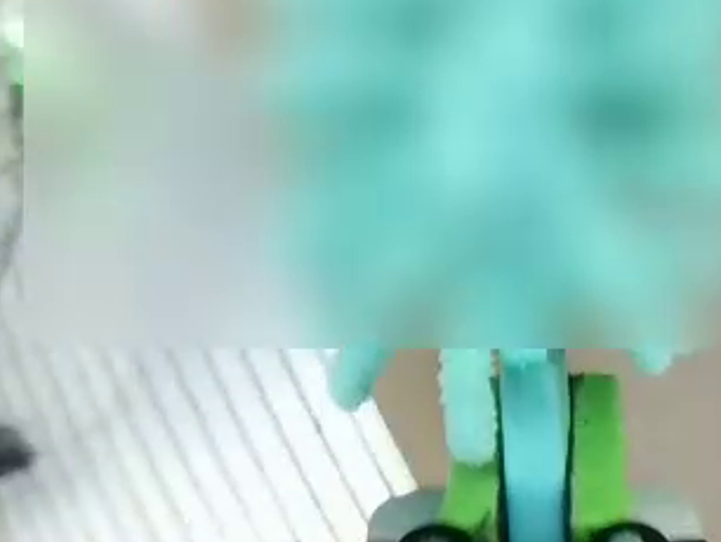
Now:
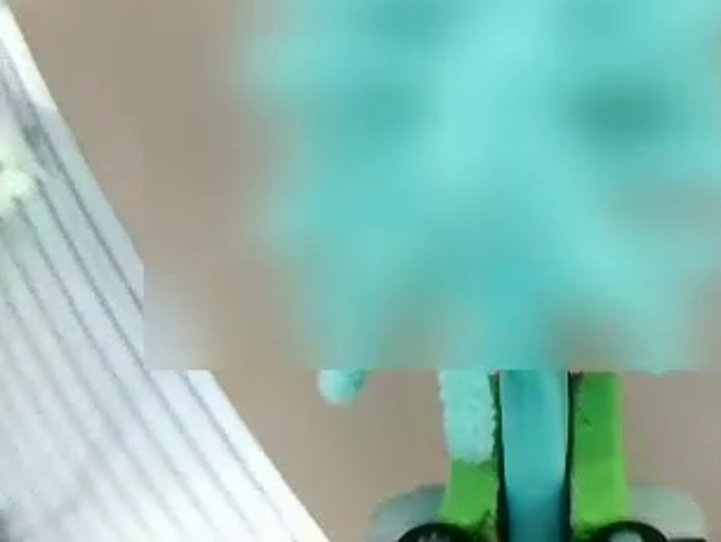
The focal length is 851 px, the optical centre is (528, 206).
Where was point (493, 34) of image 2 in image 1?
moved
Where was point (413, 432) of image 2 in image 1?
hidden
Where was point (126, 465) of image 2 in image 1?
[173, 384]
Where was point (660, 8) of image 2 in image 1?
moved
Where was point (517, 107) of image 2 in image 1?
moved
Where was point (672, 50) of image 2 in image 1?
moved
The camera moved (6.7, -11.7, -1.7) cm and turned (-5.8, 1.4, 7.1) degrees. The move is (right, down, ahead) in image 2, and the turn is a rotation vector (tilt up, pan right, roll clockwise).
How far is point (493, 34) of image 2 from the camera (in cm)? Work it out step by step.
Match in image 1: it moved, so can't triangulate
Depth by eye ≈ 10.0 cm
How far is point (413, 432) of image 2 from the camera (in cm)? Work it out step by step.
Match in image 1: hidden, so can't triangulate
Depth by eye ≈ 55.4 cm
